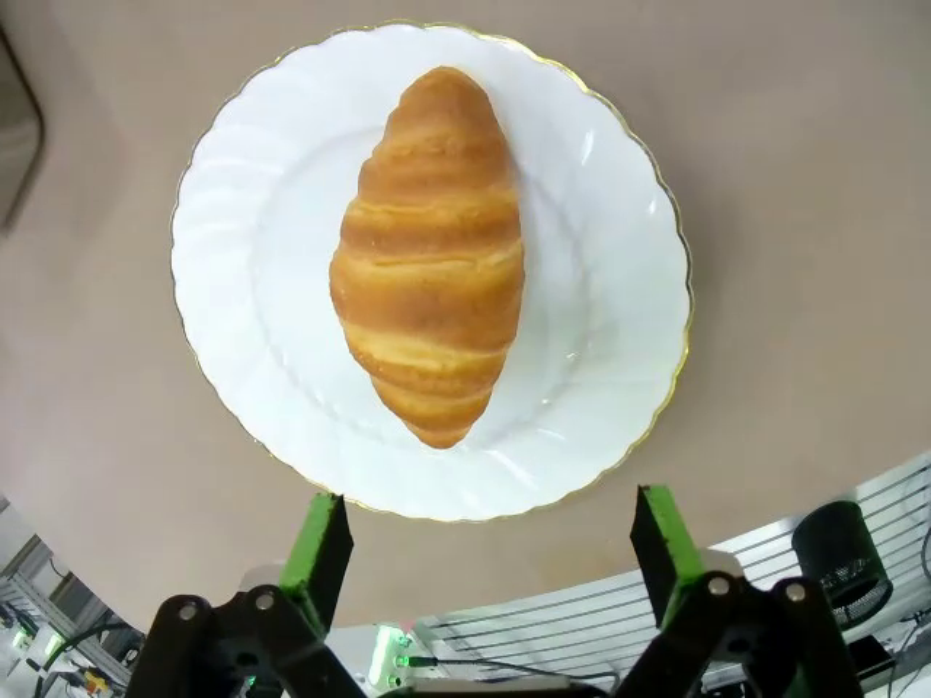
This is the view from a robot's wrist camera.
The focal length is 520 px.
The true width of the bread is 6.3 cm.
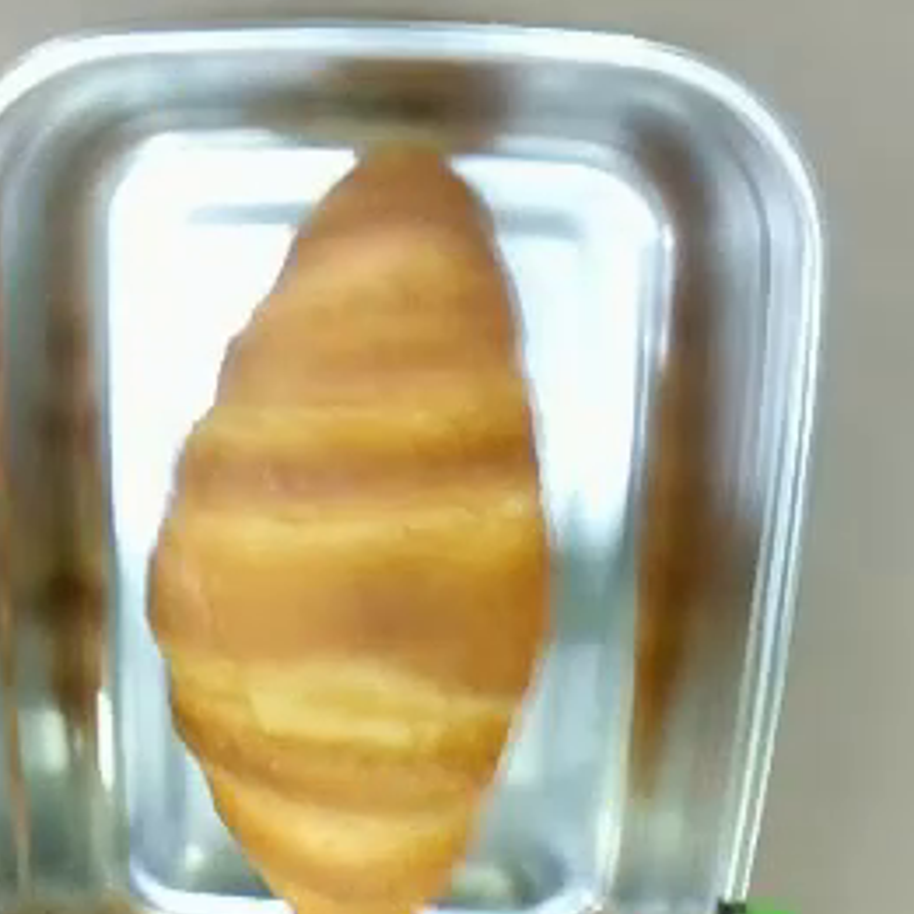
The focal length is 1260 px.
The true width of the golden-brown ridged croissant is 6.3 cm.
